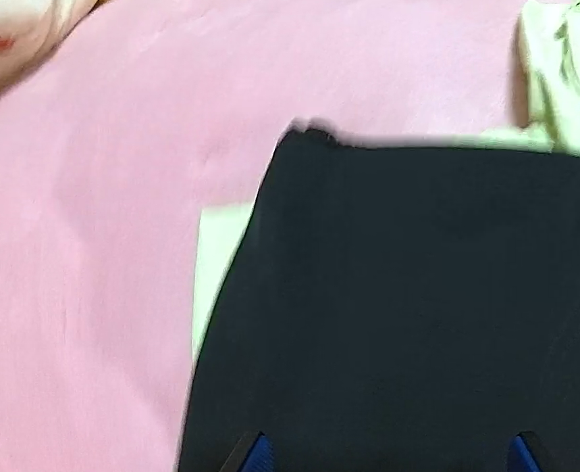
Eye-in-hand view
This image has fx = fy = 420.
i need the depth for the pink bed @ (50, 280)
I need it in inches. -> About 10.0 in.
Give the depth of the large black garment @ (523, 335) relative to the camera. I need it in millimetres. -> About 156 mm.
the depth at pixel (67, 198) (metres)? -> About 0.297 m.
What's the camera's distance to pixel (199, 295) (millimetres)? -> About 214 mm.
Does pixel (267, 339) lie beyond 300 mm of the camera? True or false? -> False.
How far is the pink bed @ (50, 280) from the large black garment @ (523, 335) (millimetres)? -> About 286 mm.
